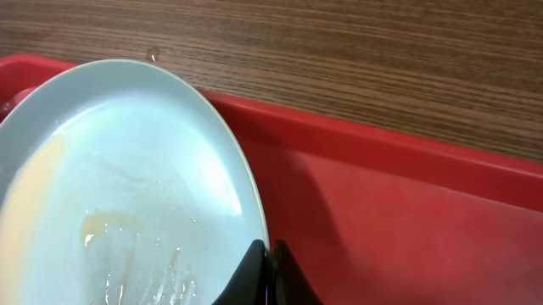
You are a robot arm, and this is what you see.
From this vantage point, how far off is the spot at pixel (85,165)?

It's about 14.2cm away.

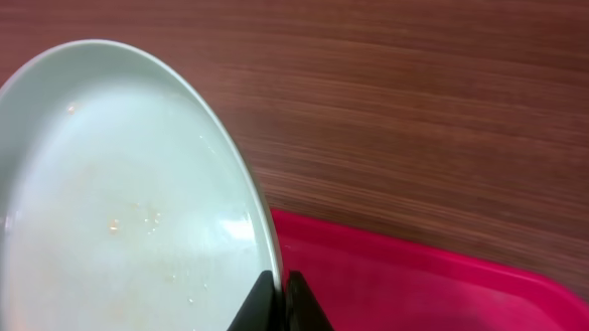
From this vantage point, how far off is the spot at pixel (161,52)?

It's about 33.5cm away.

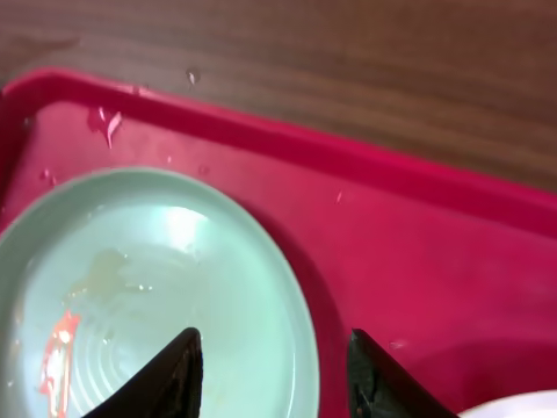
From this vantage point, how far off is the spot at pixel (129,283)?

It's about 19.5cm away.

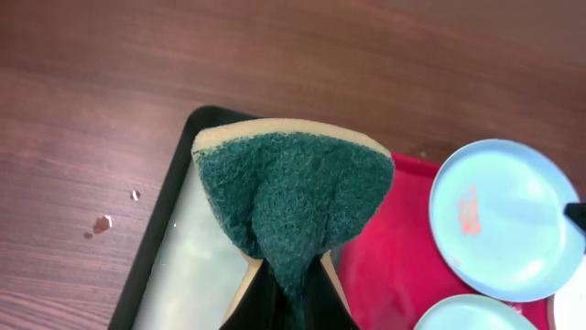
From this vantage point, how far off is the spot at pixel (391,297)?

It's about 32.3cm away.

